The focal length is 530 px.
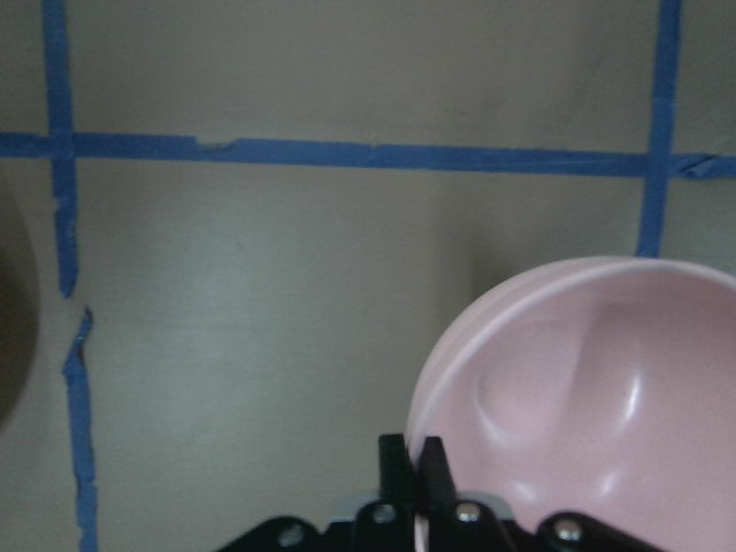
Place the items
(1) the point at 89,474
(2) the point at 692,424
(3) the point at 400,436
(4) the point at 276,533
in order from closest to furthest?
1. (4) the point at 276,533
2. (3) the point at 400,436
3. (2) the point at 692,424
4. (1) the point at 89,474

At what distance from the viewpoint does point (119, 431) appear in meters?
0.235

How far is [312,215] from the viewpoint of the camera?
0.221 metres

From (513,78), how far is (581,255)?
78 mm

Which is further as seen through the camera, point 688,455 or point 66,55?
point 66,55

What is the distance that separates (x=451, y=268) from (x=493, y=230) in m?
0.024

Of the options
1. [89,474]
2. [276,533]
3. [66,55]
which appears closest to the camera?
[276,533]

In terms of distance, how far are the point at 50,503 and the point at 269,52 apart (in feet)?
0.722

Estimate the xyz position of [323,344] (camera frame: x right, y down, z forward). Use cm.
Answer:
(-2.0, 2.9, 23.0)

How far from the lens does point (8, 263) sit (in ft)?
0.726

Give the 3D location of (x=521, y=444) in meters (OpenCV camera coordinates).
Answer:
(0.058, 0.064, 0.204)

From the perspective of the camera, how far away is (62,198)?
217 millimetres

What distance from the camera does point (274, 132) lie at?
0.215m

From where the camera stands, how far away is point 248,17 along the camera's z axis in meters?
0.208

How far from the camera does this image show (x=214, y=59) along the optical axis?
210mm

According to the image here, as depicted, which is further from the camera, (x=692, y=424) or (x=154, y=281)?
(x=154, y=281)

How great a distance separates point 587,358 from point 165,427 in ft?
0.585

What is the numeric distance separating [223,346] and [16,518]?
12.7cm

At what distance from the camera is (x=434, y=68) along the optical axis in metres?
0.212

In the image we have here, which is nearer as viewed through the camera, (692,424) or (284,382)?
(692,424)

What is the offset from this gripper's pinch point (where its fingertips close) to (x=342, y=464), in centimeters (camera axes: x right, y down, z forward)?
(-2.4, 2.6, 7.9)

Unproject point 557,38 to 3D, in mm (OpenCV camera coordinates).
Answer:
(74, -95, 211)

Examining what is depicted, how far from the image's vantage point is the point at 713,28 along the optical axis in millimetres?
212

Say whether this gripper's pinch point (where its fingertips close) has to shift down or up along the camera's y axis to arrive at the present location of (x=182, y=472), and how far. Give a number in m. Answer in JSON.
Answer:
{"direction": "down", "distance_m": 0.029}

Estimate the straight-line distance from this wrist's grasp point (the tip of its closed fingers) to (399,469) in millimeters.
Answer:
27

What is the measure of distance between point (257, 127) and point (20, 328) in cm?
13.2

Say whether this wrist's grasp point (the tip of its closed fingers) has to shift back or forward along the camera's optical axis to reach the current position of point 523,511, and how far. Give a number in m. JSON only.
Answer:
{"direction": "forward", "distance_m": 0.036}
